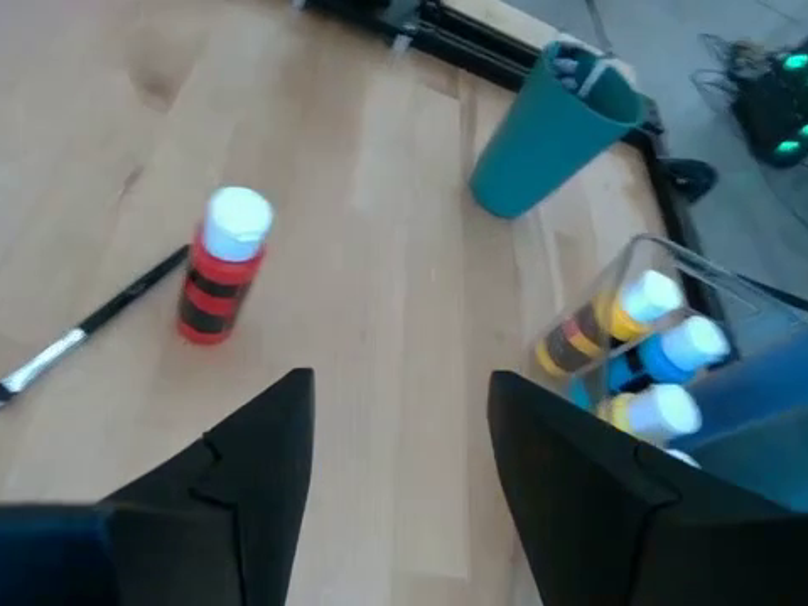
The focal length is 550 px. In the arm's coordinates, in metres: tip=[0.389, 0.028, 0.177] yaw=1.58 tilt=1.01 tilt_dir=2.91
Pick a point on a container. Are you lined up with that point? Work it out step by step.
Container: pixel (646, 338)
Where the gripper would land if lowered straight down: (235, 556)
Offset right in the picture: about 0.224 m
Offset up in the picture: about 0.126 m
Picture right, in the arm's axes = (cos(yaw), sin(yaw)) = (cos(1.58), sin(1.58)) = (-0.009, 1.000)
Picture up, in the arm's axes = (-sin(yaw), cos(yaw)) = (-1.000, -0.009)
Move = offset right * picture right + offset up * picture up = 0.224 * (-0.009, 1.000) + 0.126 * (-1.000, -0.009) = (-0.128, 0.223) m
Target = tip + move = (0.389, 0.028) + (-0.128, 0.223) = (0.261, 0.251) m
Length of the move = sqrt((-0.128)^2 + 0.223^2) = 0.257 m
Lined up (within 0.02 m)? 0.257 >= 0.02, so no
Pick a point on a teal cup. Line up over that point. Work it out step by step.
Teal cup: pixel (554, 125)
Where the gripper would land if lowered straight down: (235, 556)
Offset right in the picture: about 0.169 m
Offset up in the picture: about 0.270 m
Picture right, in the arm's axes = (cos(yaw), sin(yaw)) = (cos(1.58), sin(1.58)) = (-0.009, 1.000)
Picture up, in the arm's axes = (-sin(yaw), cos(yaw)) = (-1.000, -0.009)
Move = offset right * picture right + offset up * picture up = 0.169 * (-0.009, 1.000) + 0.270 * (-1.000, -0.009) = (-0.272, 0.167) m
Target = tip + move = (0.389, 0.028) + (-0.272, 0.167) = (0.117, 0.195) m
Length of the move = sqrt((-0.272)^2 + 0.167^2) = 0.319 m
Lined up already (within 0.02 m)? 0.319 >= 0.02, so no
